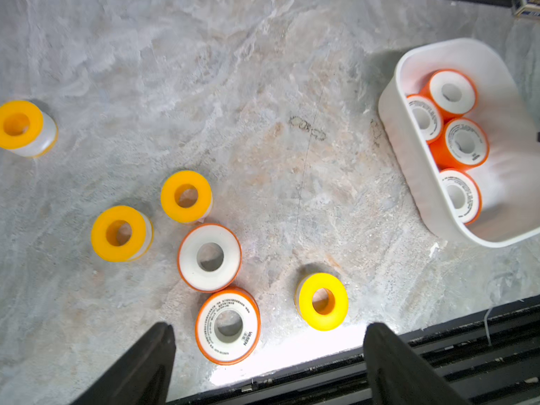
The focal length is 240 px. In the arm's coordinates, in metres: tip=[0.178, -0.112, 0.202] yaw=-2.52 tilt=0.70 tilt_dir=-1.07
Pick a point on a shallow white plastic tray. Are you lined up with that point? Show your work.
Shallow white plastic tray: at (521, 181)
Where the gripper would land if lowered vertically: (253, 280)
Error right in the picture ≈ 0.380 m
Error up in the picture ≈ 0.122 m
Picture right, in the arm's axes = (cos(yaw), sin(yaw)) = (cos(-2.52), sin(-2.52)) = (-0.813, -0.582)
Picture up, in the arm's axes = (-sin(yaw), cos(yaw)) = (0.582, -0.813)
Move = error right × picture right + error up × picture up = 0.380 × (-0.813, -0.582) + 0.122 × (0.582, -0.813) = (-0.238, -0.320) m
Target = tip + move = (0.178, -0.112) + (-0.238, -0.320) = (-0.060, -0.432) m
Length of the move = √((-0.238)² + (-0.320)²) = 0.399 m
Lined up (within 0.02 m)? 0.399 ≥ 0.02, so no
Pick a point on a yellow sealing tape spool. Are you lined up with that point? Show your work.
Yellow sealing tape spool: at (326, 319)
Where the gripper would land if lowered vertically: (253, 280)
Error right in the picture ≈ 0.082 m
Error up in the picture ≈ -0.039 m
Picture right, in the arm's axes = (cos(yaw), sin(yaw)) = (cos(-2.52), sin(-2.52)) = (-0.813, -0.582)
Picture up, in the arm's axes = (-sin(yaw), cos(yaw)) = (0.582, -0.813)
Move = error right × picture right + error up × picture up = 0.082 × (-0.813, -0.582) + (-0.039) × (0.582, -0.813) = (-0.089, -0.016) m
Target = tip + move = (0.178, -0.112) + (-0.089, -0.016) = (0.089, -0.128) m
Length of the move = √((-0.089)² + (-0.016)²) = 0.090 m
Lined up (within 0.02 m)? 0.090 ≥ 0.02, so no
